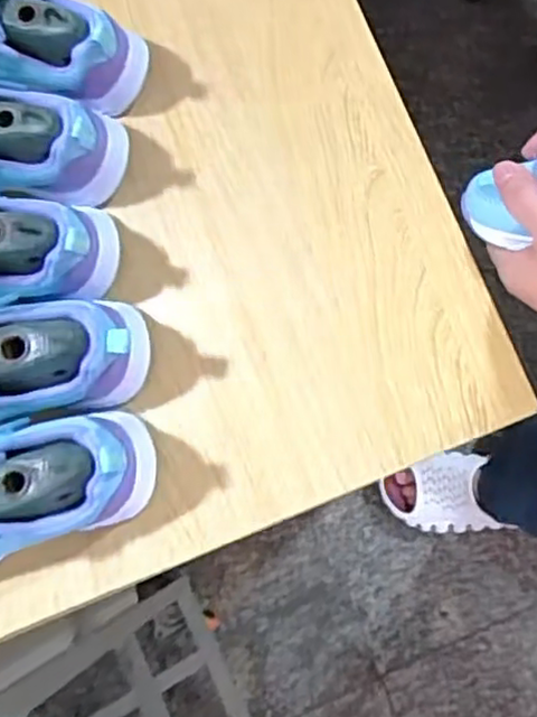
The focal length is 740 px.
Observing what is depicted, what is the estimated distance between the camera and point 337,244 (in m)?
0.46

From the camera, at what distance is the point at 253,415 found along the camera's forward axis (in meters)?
0.45

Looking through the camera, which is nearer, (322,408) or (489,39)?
(322,408)

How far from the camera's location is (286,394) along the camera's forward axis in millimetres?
449

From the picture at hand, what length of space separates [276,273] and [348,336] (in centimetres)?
5.9

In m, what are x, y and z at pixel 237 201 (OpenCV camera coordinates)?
(-0.019, -0.101, 0.467)

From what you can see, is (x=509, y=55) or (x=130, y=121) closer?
(x=130, y=121)

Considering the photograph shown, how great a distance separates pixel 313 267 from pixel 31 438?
181mm

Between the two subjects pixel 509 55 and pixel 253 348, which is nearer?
pixel 253 348

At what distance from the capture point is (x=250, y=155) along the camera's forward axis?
0.47 metres

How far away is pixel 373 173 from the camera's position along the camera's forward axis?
1.504ft

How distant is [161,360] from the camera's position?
463 mm

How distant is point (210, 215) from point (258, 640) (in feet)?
2.81

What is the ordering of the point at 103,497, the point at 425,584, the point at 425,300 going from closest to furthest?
the point at 103,497, the point at 425,300, the point at 425,584

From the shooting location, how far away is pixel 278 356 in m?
0.45

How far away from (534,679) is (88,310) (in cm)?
98.6

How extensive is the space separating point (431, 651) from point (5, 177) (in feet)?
3.16

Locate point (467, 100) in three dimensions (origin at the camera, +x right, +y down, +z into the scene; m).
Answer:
(0.347, -0.453, 1.213)

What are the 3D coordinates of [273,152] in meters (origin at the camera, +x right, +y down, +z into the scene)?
(0.003, -0.134, 0.467)

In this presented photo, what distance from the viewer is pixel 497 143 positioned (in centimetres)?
118.1

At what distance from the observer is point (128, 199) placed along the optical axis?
47.8 centimetres

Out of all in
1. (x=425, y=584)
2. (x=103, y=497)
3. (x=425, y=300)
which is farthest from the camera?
(x=425, y=584)

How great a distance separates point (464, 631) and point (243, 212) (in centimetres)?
89.0
